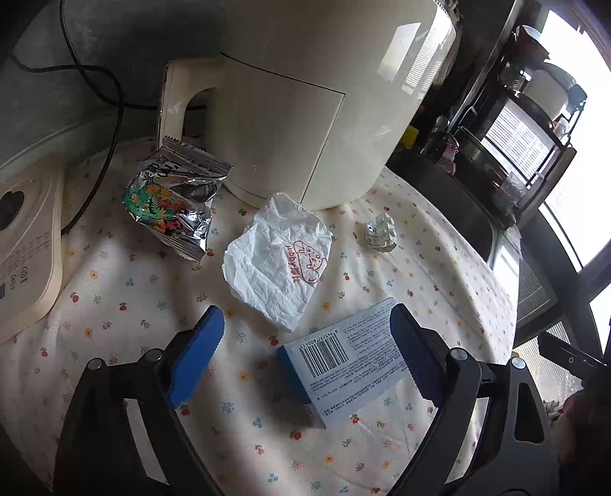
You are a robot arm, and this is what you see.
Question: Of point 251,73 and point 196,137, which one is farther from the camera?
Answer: point 196,137

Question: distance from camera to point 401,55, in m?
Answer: 0.122

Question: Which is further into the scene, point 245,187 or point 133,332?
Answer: point 245,187

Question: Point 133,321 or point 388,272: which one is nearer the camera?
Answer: point 133,321

